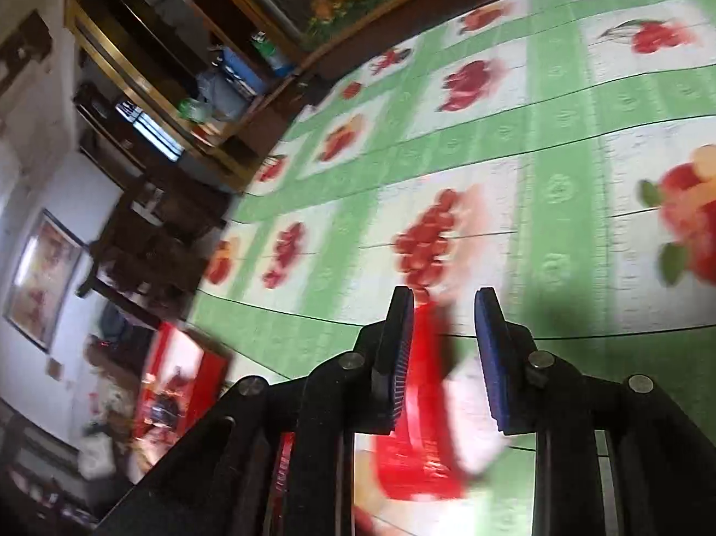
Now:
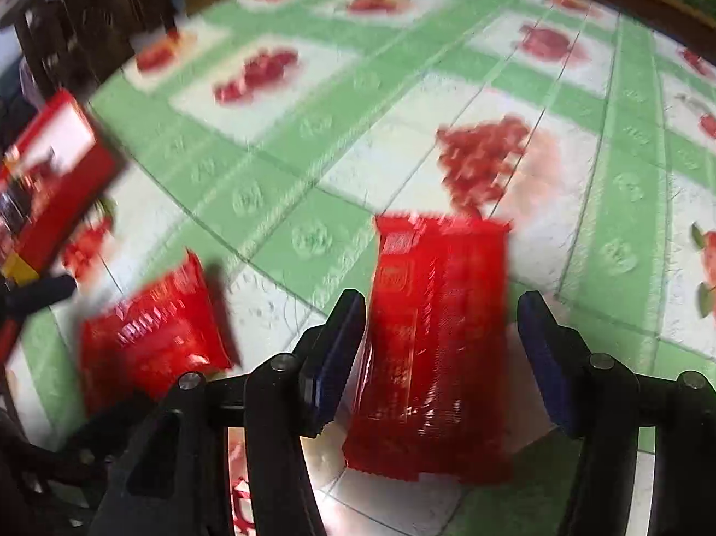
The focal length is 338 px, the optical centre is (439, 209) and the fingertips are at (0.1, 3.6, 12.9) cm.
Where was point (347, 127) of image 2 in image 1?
[342, 268]
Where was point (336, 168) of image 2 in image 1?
[345, 304]
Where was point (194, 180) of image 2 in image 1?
[274, 350]
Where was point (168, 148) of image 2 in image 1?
[252, 335]
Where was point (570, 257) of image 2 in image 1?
[508, 297]
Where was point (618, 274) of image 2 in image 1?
[557, 288]
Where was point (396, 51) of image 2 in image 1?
[359, 180]
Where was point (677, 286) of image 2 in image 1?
[630, 265]
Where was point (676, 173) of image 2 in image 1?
[612, 131]
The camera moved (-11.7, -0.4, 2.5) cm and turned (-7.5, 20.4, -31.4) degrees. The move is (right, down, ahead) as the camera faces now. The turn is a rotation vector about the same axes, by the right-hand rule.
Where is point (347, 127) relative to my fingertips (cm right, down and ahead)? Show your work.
In image 1: (342, 268)
Lens distortion: small
Corrected for the turn = (342, 268) rotated by (7.5, -20.4, 31.4) degrees = (188, 125)
Disparity in x = 188 − 347 = -159 px
Pixels from centre = 188 − 439 = -251 px
Depth = (focal length × move right − pixels from centre × move ahead) / disparity = (338 × (-11.7) − (-251) × 2.5) / (-159) = (-3954.6 − (-627.5)) / (-159) = -3327.1 / (-159) = 20.9 cm
Right of the camera ≈ -5.9 cm
Down from the camera ≈ -5.3 cm
From the fingertips = (right, down, depth) − fingertips = (-5.9, -5.3, 20.9) − (0.1, 3.6, 12.9) = (-6.0, -8.9, 8.0) cm
Between the fingers? no
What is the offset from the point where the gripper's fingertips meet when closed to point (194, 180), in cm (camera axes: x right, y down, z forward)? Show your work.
In image 1: (274, 350)
Lens distortion: too large to triangulate
Estimated depth ≈ 17.4 cm
Right of the camera ≈ -15.7 cm
Down from the camera ≈ -1.9 cm
From the fingertips = (right, down, depth) − fingertips = (-15.7, -1.9, 17.4) − (0.1, 3.6, 12.9) = (-15.8, -5.5, 4.5) cm
Between the fingers? no
